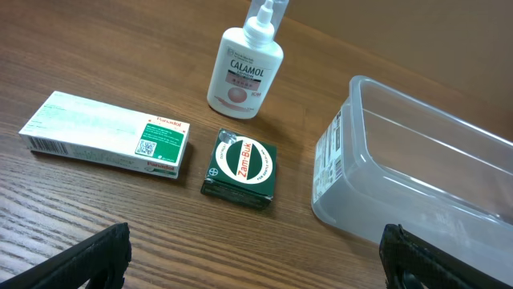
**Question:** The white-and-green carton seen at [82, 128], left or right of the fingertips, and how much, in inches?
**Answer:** 5.5 inches to the left

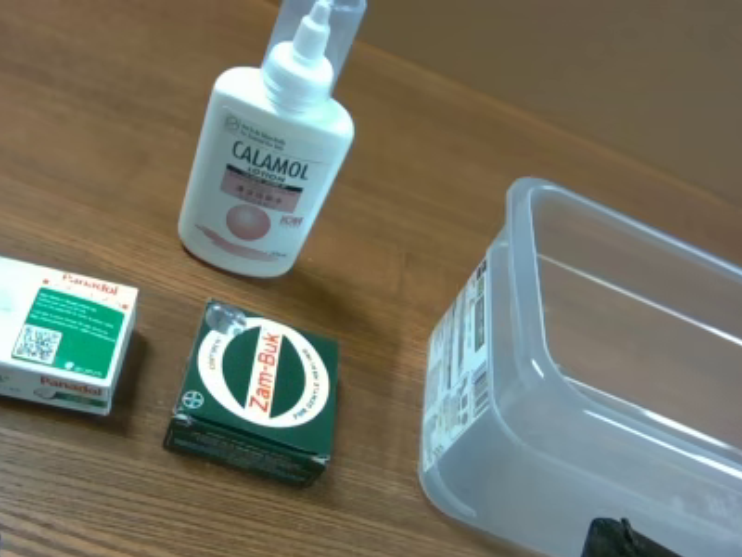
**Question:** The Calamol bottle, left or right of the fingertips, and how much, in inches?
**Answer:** 0.2 inches to the left

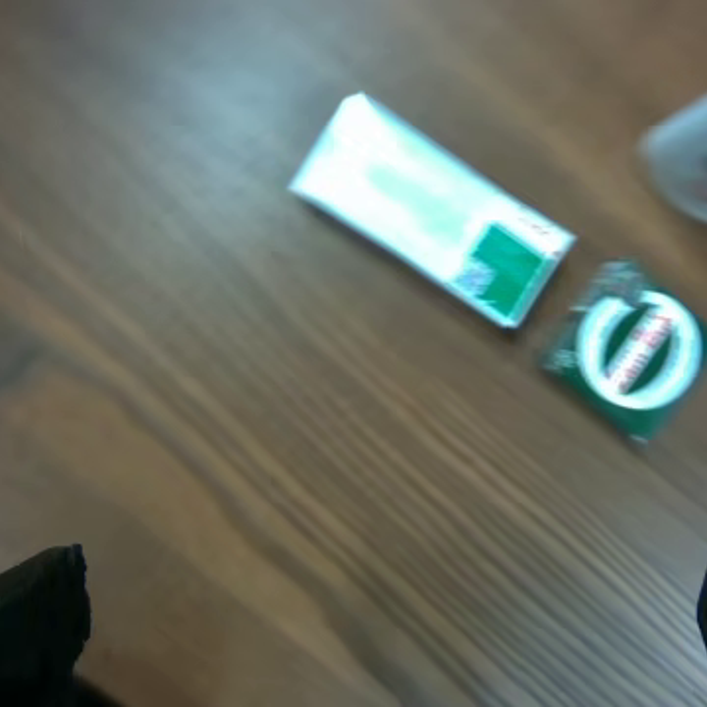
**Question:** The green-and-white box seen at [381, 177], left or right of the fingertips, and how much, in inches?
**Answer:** 0.3 inches to the left

